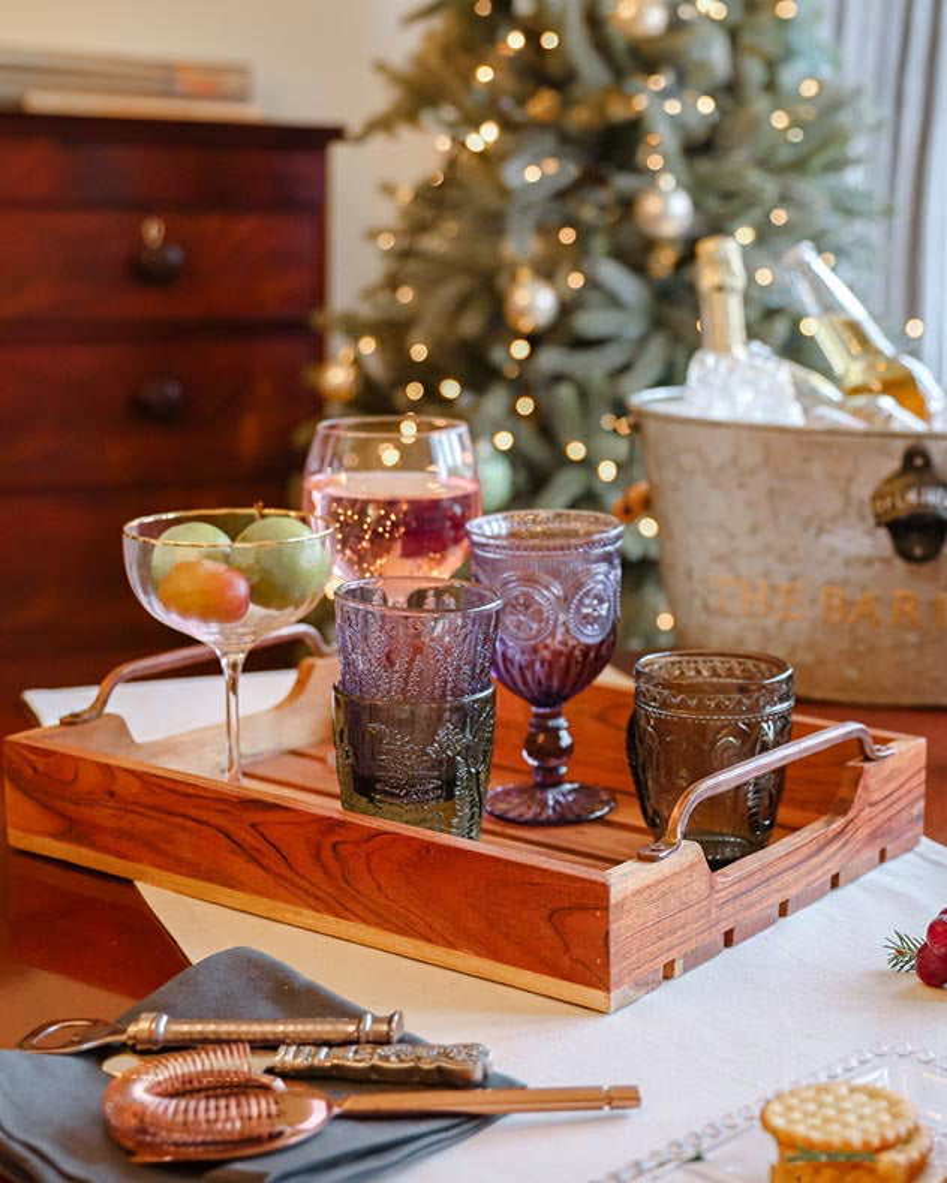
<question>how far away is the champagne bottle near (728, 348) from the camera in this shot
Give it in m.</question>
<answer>about 1.75 m</answer>
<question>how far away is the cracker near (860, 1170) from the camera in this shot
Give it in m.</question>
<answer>about 1.03 m</answer>
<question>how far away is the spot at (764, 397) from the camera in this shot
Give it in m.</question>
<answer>about 1.75 m</answer>
